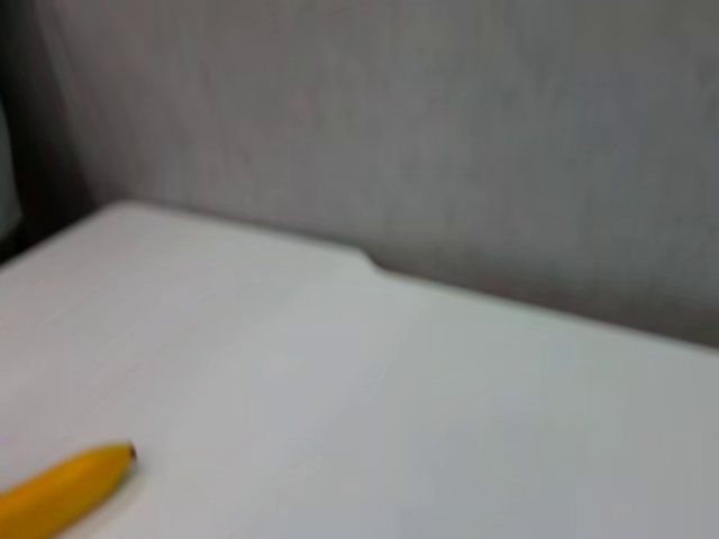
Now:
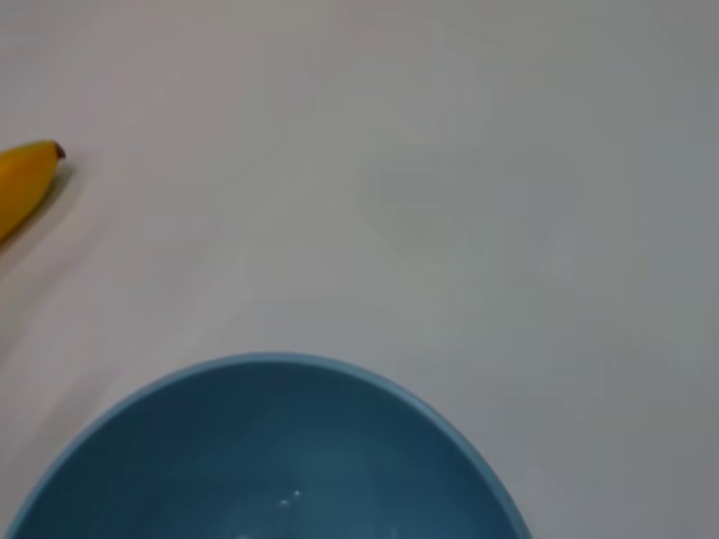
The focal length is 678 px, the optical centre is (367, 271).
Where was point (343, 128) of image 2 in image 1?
[368, 455]
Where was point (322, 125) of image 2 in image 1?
[351, 448]
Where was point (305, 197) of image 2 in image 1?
[325, 516]
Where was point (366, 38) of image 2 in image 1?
[399, 375]
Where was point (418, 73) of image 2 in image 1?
[437, 414]
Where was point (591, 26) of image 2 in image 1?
[584, 398]
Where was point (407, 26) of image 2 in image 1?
[433, 370]
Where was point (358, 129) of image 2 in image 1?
[381, 458]
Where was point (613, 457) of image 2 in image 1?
out of view
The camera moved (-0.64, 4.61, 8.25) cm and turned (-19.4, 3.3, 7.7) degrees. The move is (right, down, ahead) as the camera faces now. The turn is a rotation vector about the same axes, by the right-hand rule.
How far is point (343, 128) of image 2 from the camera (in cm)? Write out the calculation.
Same point in image 1: (368, 455)
Lens distortion: small
With the camera's turn undone = (368, 455) rotated by (19.4, -3.3, -7.7) degrees = (338, 223)
Disparity in y = 223 - 128 = 95 px
Pixels from centre = 223 - 271 = -48 px
Depth = (focal length * move down - pixels from centre * move ahead) / disparity = (678 * 4.61 - (-48) * 8.25) / 95 = (3125.58 - (-396)) / 95 = 3521.58 / 95 = 37.1 cm
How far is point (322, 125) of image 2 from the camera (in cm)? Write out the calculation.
Same point in image 1: (351, 448)
Lens distortion: small
With the camera's turn undone = (351, 448) rotated by (19.4, -3.3, -7.7) degrees = (321, 218)
Disparity in y = 218 - 125 = 93 px
Pixels from centre = 218 - 271 = -53 px
Depth = (focal length * move down - pixels from centre * move ahead) / disparity = (678 * 4.61 - (-53) * 8.25) / 93 = (3125.58 - (-437.25)) / 93 = 3562.83 / 93 = 38.3 cm
